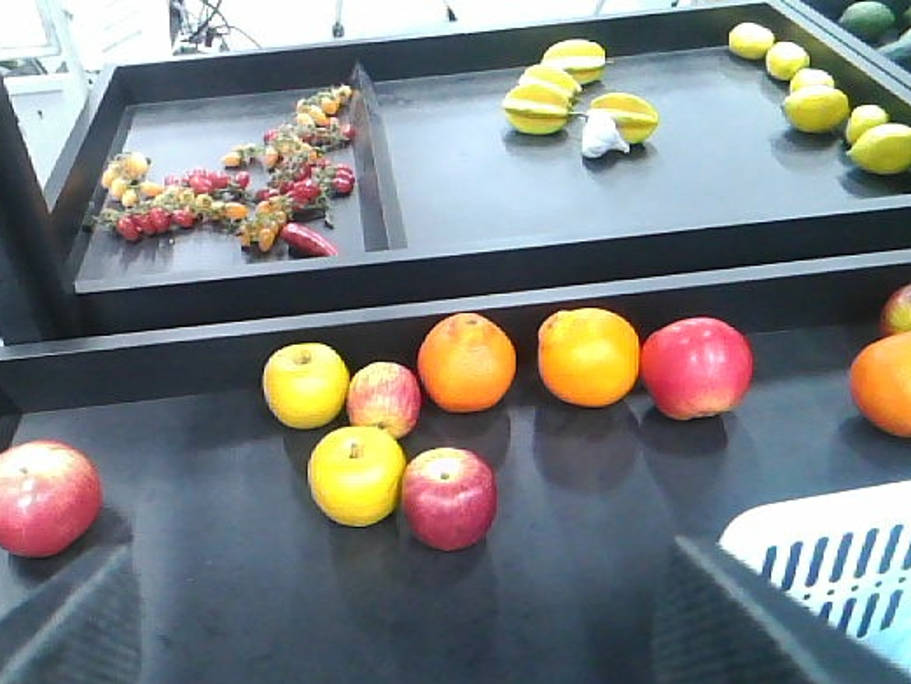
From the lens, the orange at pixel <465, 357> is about 76.6 centimeters away.
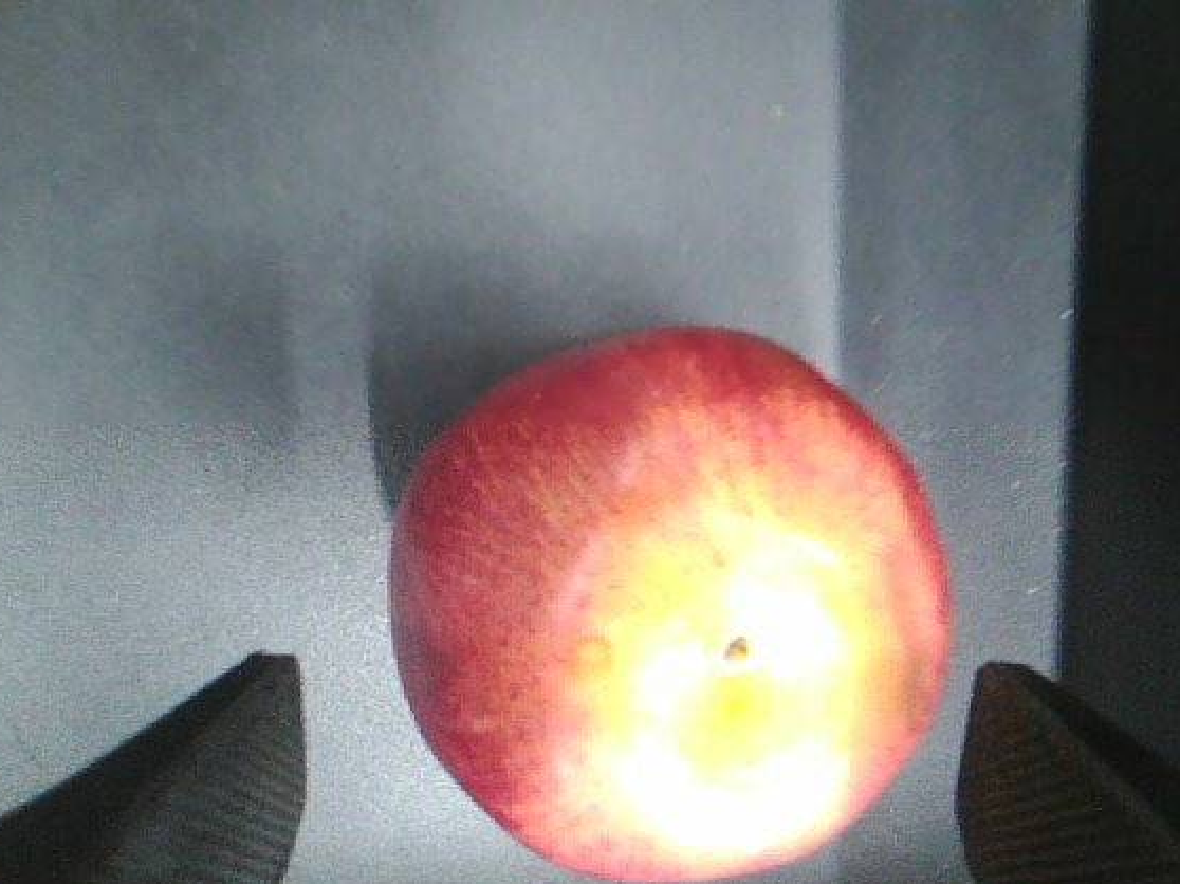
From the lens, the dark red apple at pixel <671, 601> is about 12.7 centimeters away.
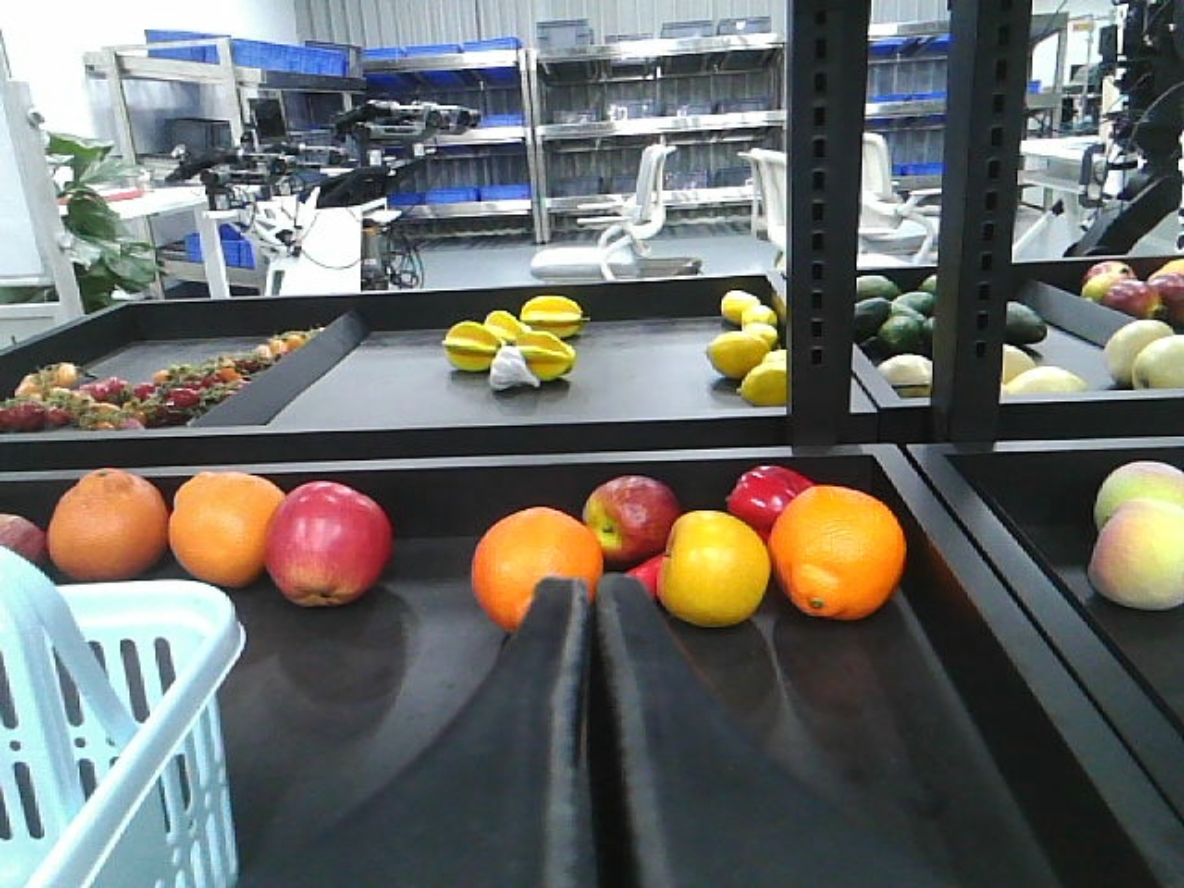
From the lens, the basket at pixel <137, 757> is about 32.0 centimeters away.
